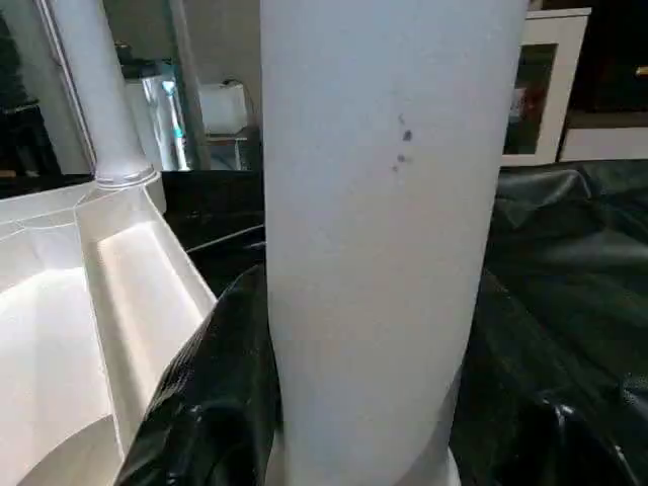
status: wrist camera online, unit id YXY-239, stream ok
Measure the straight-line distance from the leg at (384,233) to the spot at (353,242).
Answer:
5mm.
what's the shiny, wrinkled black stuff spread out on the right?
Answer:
black plastic-looking sheeting
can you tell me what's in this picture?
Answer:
a thick pale column stands up close in front of shiny black sheeting, with a white compartmented piece on the left and some furniture in the background.
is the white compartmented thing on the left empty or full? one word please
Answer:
empty
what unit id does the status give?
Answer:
the unit id is YXY-239.
